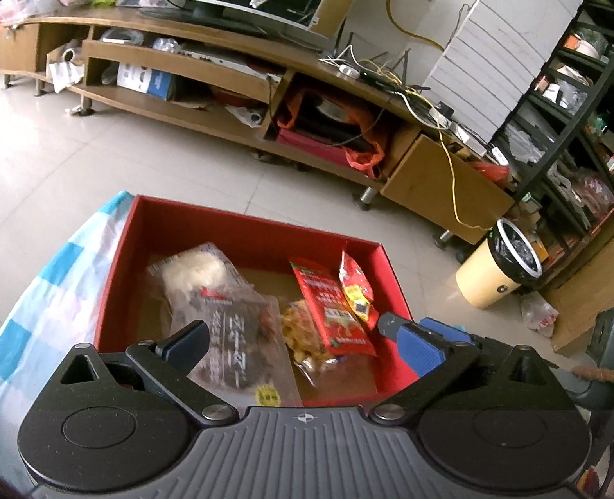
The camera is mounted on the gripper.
What's the camera depth reading for the white bun pack at (192, 271), in inches? A rough figure will do. Reply in plain English.
Around 9 inches.
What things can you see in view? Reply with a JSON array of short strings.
["red open box", "clear plastic food packs", "red packets", "black gripper", "cream waste bin with black liner", "wooden low cabinet", "dark shelving unit", "cables", "monitor or TV screen", "tiled floor", "blue and white striped surface"]
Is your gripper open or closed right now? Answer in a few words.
It is open.
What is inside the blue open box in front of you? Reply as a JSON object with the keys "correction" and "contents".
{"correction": "The open box is red, not blue.", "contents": ["clear plastic packs of food", "red packets"]}
How far back from the lens is the red box at (246, 232), in inches? A rough figure will do. Reply in plain English.
12 inches from the camera.
how far away is the red Trolli bag at (357, 288) from the red box at (246, 232)
[inches] A rough figure will do. Reply in plain English.
Roughly 5 inches in a straight line.
